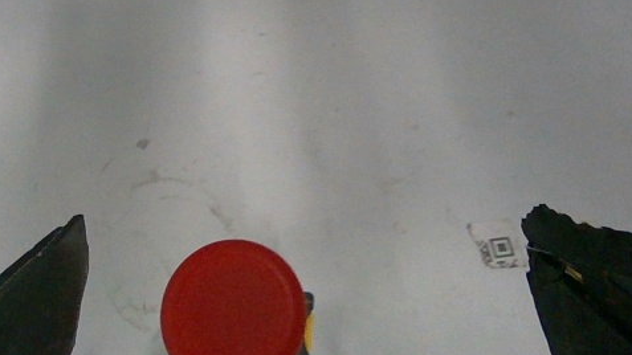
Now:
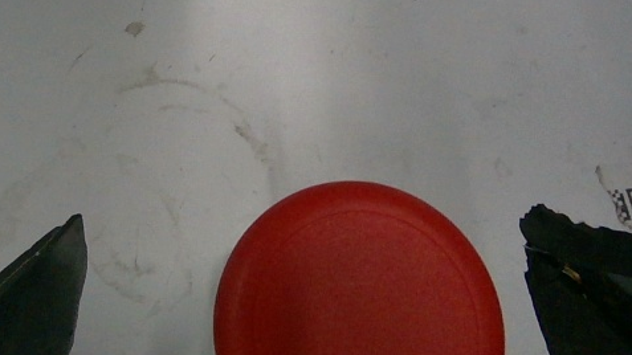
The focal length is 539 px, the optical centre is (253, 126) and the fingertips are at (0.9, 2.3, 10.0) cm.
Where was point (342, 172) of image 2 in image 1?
[284, 238]
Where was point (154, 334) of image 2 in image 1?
[156, 352]
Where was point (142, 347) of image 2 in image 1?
out of view
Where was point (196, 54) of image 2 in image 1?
[184, 159]
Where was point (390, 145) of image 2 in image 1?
[317, 216]
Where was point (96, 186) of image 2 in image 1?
[117, 253]
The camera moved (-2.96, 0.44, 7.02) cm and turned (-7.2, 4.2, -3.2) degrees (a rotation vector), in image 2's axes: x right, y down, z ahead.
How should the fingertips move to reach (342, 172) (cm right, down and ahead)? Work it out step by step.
Match in image 1: (284, 238)
Lens distortion: small
With the camera's turn undone = (284, 238) rotated by (7.2, -4.2, 3.2) degrees = (240, 169)
Shift in x = 240 - 342 = -102 px
Pixels from centre = 240 - 253 = -13 px
Depth = (focal length * move right - pixels from centre * move ahead) / shift = (539 * (-2.96) - (-13) * 7.02) / (-102) = (-1595.44 - (-91.26)) / (-102) = -1504.18 / (-102) = 14.7 cm
Right of the camera = (x - centre x) * depth / focal length = (342 - 253) * 14.7 / 539 = 2.4 cm
Down from the camera = (y - centre y) * depth / focal length = (172 - 126) * 14.7 / 539 = 1.3 cm
Offset = (right, down, depth) - fingertips = (2.4, 1.3, 14.7) - (0.9, 2.3, 10.0) = (1.5, -1.0, 4.7) cm
Between the fingers? no
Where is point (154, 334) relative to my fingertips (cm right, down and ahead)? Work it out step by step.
Match in image 1: (156, 352)
Lens distortion: small
With the camera's turn undone = (156, 352) rotated by (7.2, -4.2, 3.2) degrees = (109, 272)
Shift in y = 272 - 334 = -62 px
Pixels from centre = 272 - 126 = 146 px
Depth = (focal length * move down - pixels from centre * move ahead) / shift = (539 * 0.44 - 146 * 7.02) / (-62) = (237.16 - 1024.92) / (-62) = -787.76 / (-62) = 12.7 cm
Right of the camera = (x - centre x) * depth / focal length = (154 - 253) * 12.7 / 539 = -2.3 cm
Down from the camera = (y - centre y) * depth / focal length = (334 - 126) * 12.7 / 539 = 4.9 cm
Offset = (right, down, depth) - fingertips = (-2.3, 4.9, 12.7) - (0.9, 2.3, 10.0) = (-3.2, 2.6, 2.7) cm
Between the fingers? no
